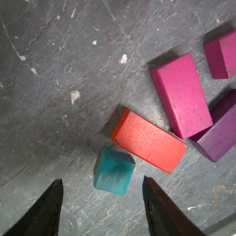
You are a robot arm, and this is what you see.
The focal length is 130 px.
Prompt: Looking at this frame, how far are the fingertips from the teal block seen at (113, 171)?
Response: around 2.2 cm

